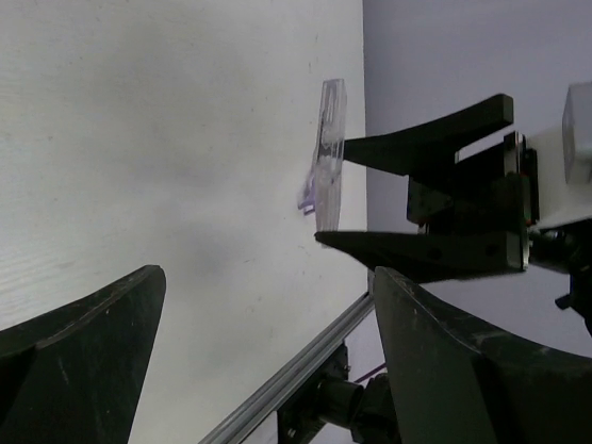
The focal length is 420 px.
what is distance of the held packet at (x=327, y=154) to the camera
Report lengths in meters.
Around 0.26m.

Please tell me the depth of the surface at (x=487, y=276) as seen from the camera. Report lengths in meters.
0.25m from the camera.

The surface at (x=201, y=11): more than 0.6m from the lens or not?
no

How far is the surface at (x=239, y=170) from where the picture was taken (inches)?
The camera is 17in from the surface at (x=239, y=170).

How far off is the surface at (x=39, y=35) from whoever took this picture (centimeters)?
25cm or so.

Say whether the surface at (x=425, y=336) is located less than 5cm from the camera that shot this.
no

